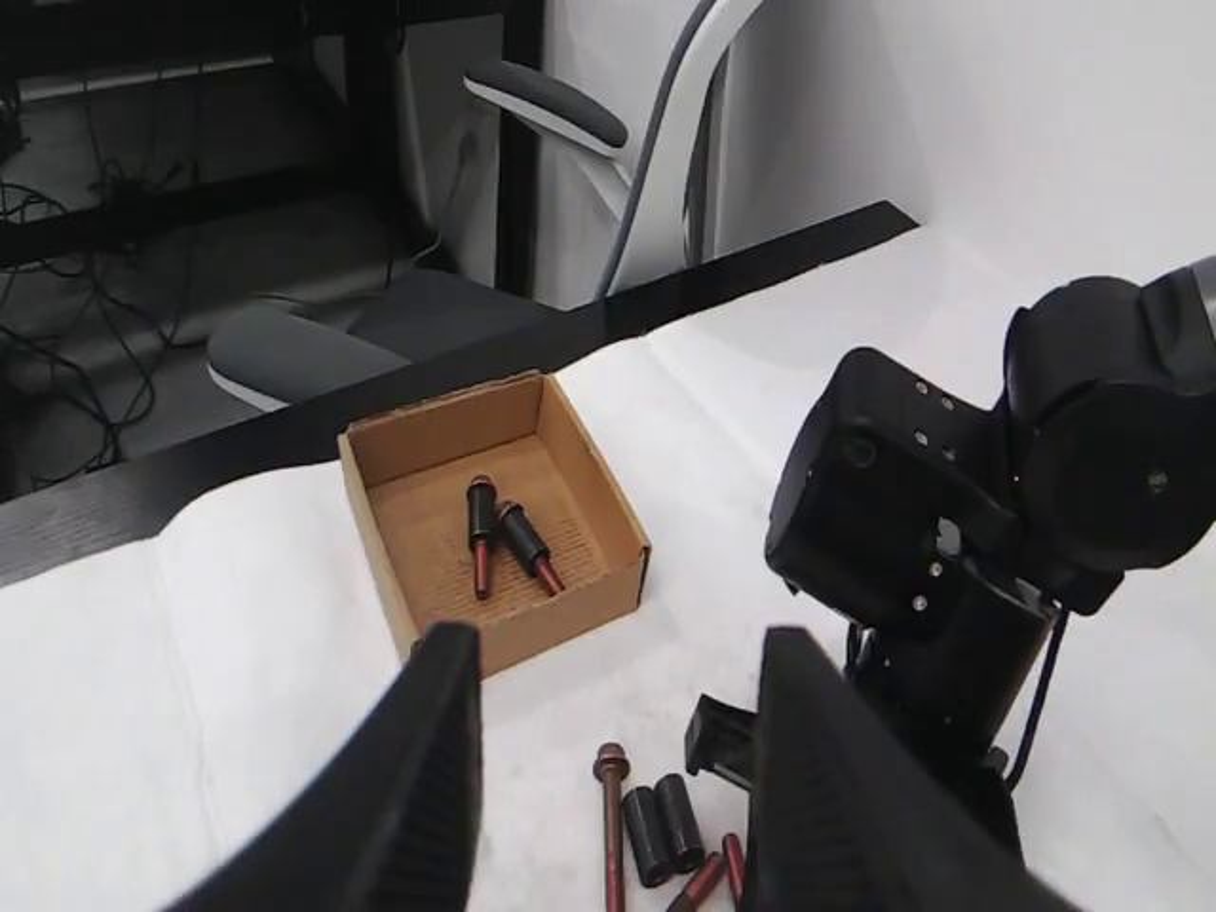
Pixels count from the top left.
Say the depth of the cardboard box. -> ~520 mm.
will need to grip the cardboard box, how wide is it -> ~129 mm.
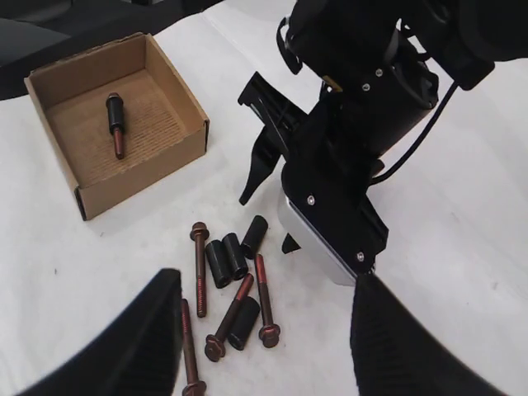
Say the depth of the rust-brown bolt at <199, 233>. -> ~345 mm.
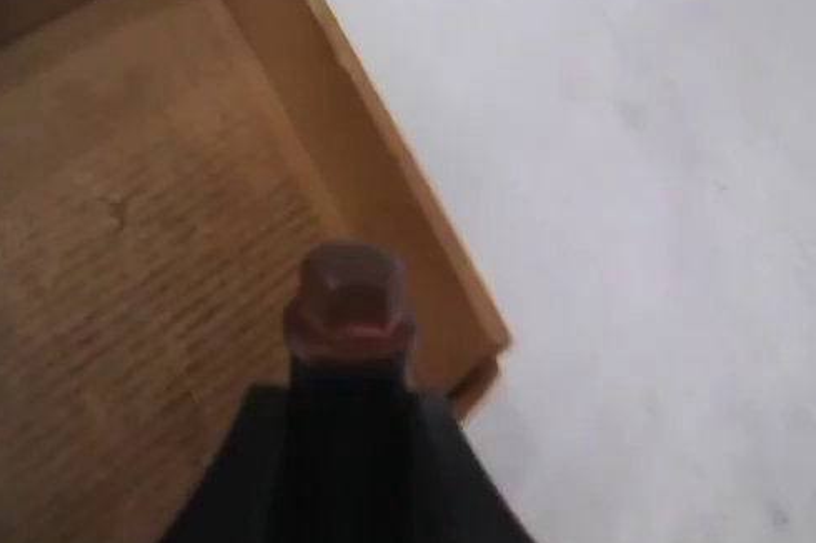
Say the depth of the rust-brown bolt. -> ~100 mm.
